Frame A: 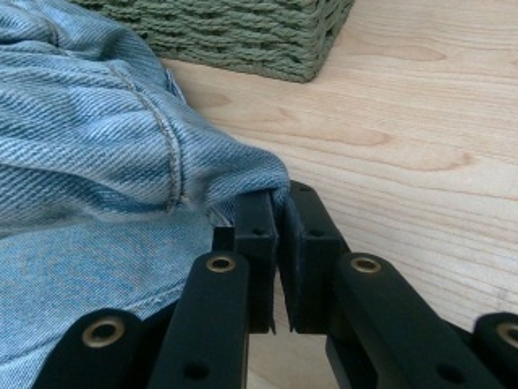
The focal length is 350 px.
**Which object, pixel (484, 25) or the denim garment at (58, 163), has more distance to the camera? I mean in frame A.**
I think pixel (484, 25).

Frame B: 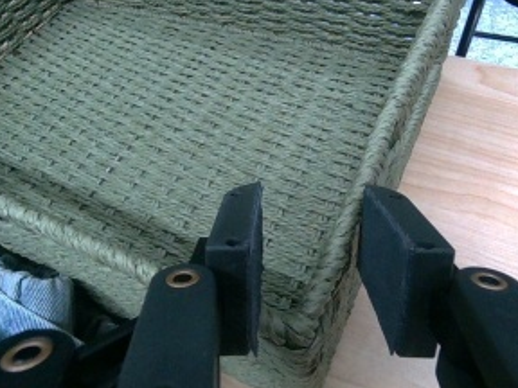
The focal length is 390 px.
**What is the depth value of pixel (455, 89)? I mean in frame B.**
Somewhere near 11.2 inches.

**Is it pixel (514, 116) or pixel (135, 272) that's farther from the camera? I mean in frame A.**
It would be pixel (514, 116).

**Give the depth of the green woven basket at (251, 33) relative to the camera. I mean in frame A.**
Roughly 6.8 inches from the viewpoint.

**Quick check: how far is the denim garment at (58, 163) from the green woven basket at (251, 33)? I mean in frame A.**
Close to 5.0 inches.

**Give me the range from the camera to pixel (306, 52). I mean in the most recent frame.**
Roughly 12.7 inches from the viewpoint.

